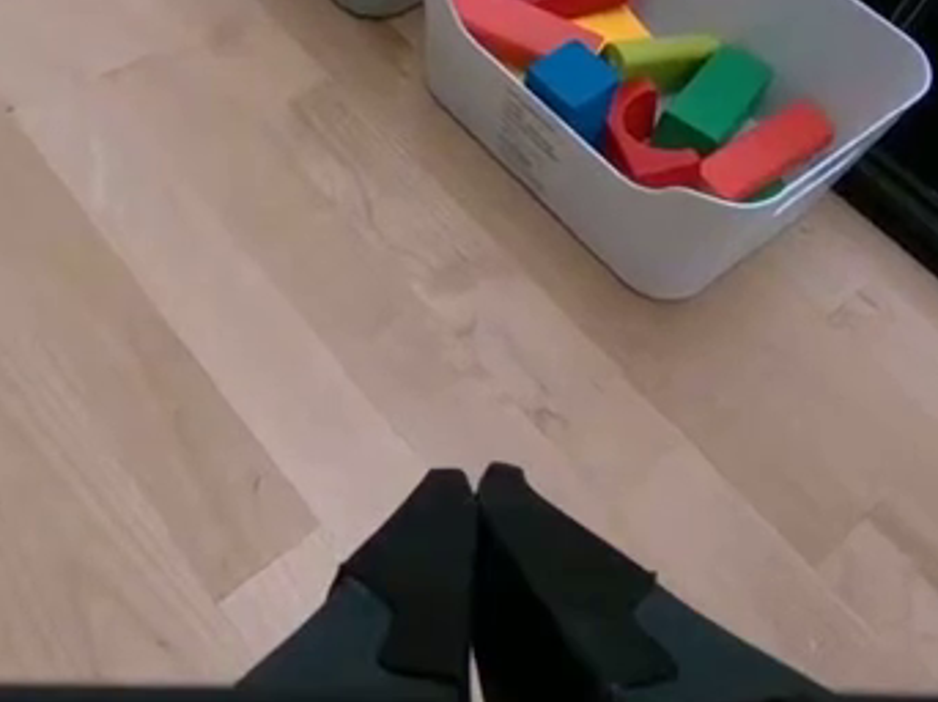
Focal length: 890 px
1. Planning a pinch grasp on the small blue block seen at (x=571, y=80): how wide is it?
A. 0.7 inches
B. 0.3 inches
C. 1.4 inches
C
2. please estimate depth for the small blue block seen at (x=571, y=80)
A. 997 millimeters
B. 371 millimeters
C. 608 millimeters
B
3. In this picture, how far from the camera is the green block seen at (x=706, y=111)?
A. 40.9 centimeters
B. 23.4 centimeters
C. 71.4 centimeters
A
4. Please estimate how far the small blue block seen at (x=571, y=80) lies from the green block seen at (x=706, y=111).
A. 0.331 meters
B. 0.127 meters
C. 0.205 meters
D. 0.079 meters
D
